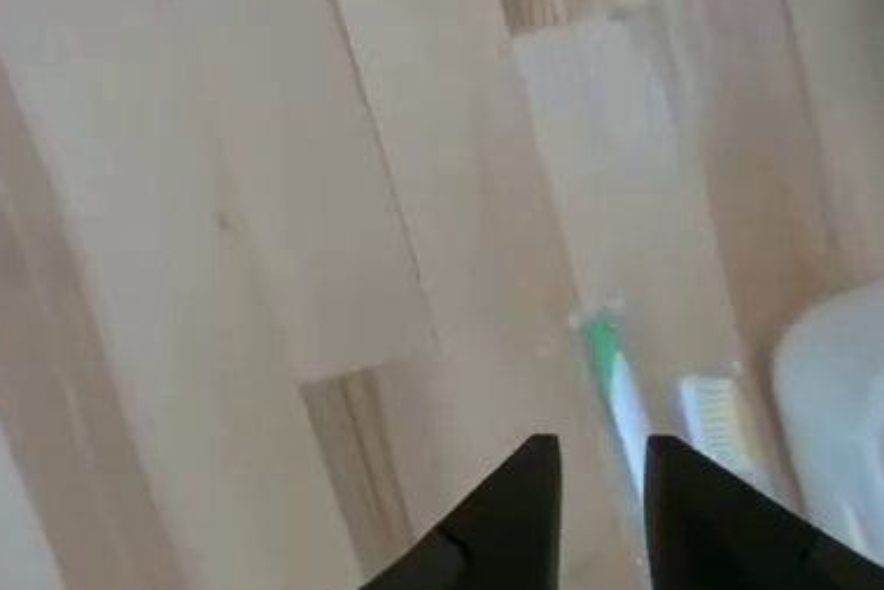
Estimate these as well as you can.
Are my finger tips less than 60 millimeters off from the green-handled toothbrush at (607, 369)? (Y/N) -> N.
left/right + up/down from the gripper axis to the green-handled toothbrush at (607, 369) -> Right 12 millimeters; down 34 millimeters.
